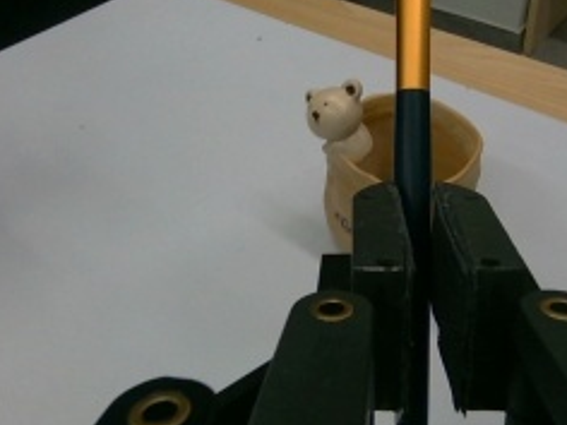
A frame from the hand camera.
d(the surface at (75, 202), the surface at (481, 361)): 342 millimetres
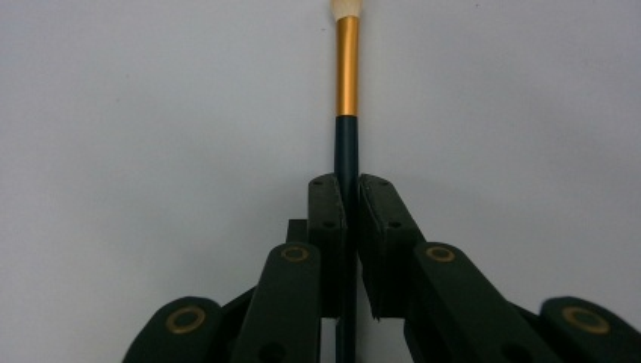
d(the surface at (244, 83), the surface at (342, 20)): 41 millimetres
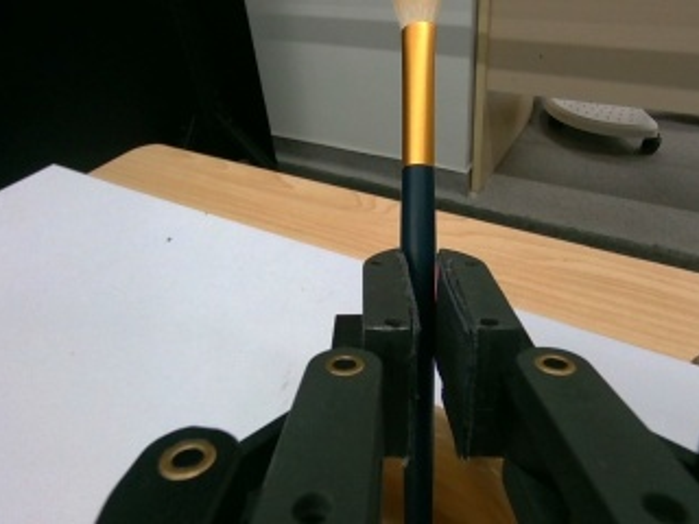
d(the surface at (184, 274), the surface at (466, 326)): 259 millimetres
